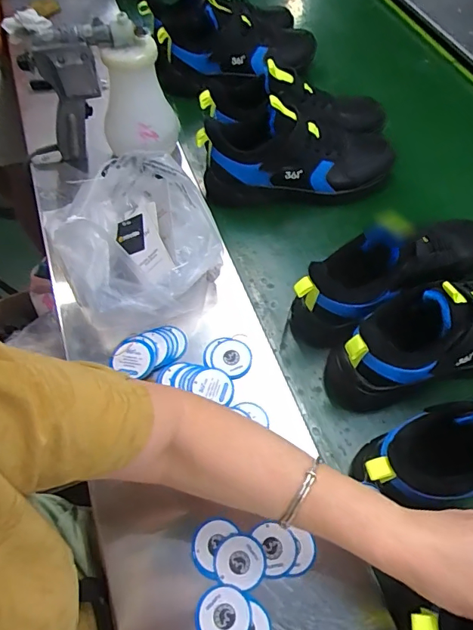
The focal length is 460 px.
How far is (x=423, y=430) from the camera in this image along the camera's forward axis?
438mm

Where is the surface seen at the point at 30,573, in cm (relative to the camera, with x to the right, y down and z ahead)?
(-12.7, 15.9, 28.2)

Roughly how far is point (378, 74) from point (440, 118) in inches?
6.24

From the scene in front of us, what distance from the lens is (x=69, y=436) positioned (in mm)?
285

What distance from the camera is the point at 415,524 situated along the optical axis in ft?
1.147

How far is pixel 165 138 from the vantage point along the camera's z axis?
2.182 ft

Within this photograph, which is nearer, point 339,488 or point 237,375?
point 339,488

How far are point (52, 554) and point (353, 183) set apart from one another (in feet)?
1.955

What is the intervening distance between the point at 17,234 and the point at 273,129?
1.212 metres

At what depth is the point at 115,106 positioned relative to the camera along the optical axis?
0.610 m

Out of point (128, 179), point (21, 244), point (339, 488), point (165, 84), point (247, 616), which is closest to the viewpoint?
point (339, 488)

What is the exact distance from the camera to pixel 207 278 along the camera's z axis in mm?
592

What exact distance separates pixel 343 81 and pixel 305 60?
5.24 inches

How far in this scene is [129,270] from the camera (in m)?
0.534

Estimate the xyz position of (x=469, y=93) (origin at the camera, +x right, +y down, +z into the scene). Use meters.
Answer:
(0.420, -0.400, 0.828)

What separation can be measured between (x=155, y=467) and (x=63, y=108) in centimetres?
51.2

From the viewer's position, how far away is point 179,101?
792 mm

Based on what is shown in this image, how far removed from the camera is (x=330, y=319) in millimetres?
549

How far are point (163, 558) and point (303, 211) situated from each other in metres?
0.601

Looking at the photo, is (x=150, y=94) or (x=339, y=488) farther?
(x=150, y=94)

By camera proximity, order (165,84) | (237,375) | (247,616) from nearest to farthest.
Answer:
(247,616) → (237,375) → (165,84)

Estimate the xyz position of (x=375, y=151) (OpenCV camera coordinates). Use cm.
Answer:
(20.6, -24.1, 67.7)

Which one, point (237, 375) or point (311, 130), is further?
point (311, 130)
